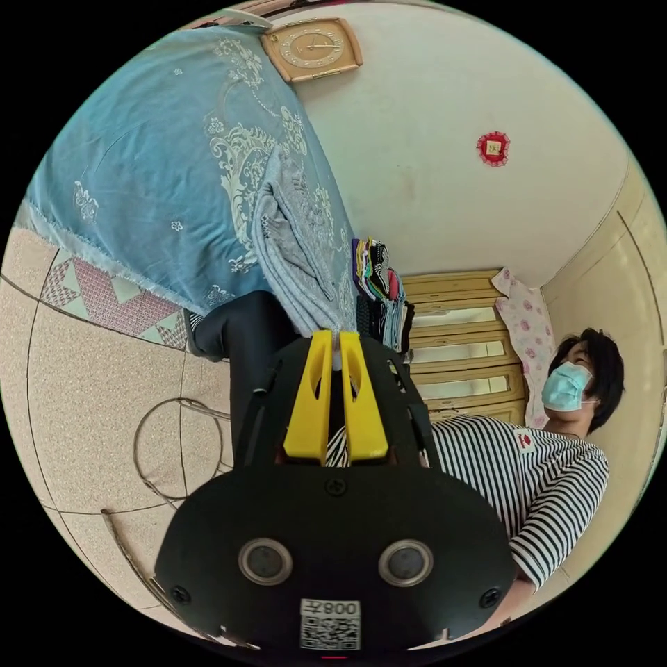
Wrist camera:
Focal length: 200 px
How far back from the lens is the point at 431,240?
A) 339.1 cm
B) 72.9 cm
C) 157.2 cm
C
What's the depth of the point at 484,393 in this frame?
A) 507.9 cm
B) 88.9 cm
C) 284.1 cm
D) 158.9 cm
D
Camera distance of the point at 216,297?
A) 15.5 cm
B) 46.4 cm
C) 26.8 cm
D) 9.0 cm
B
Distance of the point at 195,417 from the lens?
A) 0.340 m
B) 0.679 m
B
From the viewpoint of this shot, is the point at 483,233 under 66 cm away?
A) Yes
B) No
B
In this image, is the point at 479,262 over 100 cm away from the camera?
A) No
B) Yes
B
